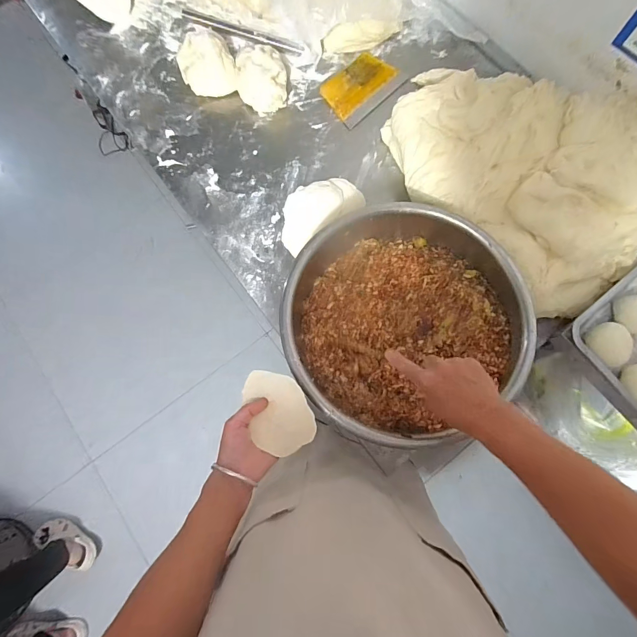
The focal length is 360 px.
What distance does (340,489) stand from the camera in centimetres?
45.6

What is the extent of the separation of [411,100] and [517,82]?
0.223 metres

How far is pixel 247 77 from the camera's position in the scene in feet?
2.656

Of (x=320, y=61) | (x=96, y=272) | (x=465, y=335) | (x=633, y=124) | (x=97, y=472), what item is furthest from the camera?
(x=96, y=272)

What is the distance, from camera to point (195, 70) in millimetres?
829

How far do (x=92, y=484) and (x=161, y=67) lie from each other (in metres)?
1.415

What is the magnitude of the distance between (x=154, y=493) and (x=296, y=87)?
146.8 cm

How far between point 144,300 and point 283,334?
1.179 meters

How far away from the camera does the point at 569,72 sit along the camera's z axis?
0.767 metres

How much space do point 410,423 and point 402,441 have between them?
0.158 feet

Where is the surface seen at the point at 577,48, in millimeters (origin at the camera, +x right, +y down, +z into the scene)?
(525, -547, 731)

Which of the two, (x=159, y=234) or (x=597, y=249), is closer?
(x=597, y=249)

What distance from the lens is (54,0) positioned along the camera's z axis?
929mm

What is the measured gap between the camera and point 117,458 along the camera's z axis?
4.606ft

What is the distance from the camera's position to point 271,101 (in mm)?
809

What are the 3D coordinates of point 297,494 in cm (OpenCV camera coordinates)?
(-2.6, 22.2, 45.6)

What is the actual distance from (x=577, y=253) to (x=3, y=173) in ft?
7.282

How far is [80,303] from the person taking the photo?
1.454 m

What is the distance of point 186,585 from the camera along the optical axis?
36.2 cm

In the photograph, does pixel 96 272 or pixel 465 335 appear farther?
pixel 96 272

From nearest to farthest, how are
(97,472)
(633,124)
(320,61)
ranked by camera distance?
(633,124) < (320,61) < (97,472)

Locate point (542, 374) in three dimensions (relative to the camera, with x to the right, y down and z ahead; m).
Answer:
(0.573, 0.142, 0.922)
